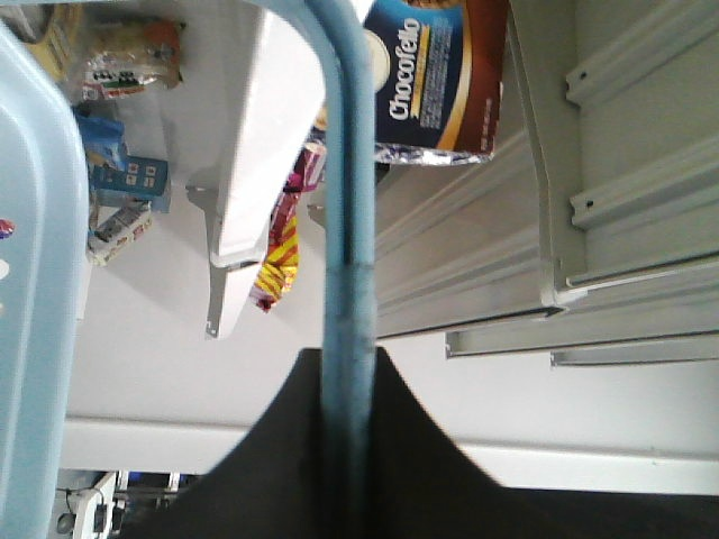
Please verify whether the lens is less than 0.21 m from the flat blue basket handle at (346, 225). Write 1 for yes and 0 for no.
1
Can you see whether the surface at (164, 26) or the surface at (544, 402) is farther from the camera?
the surface at (544, 402)
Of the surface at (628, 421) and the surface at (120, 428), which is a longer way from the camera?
the surface at (628, 421)
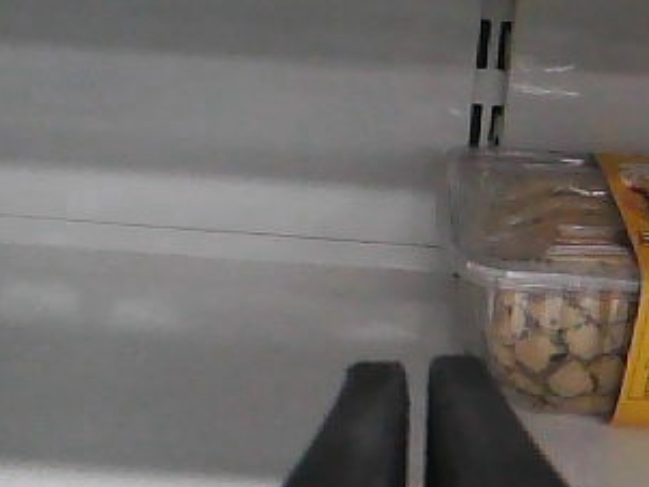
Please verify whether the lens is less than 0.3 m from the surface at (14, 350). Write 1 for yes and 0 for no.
0
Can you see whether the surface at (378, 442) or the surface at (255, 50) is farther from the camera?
the surface at (255, 50)
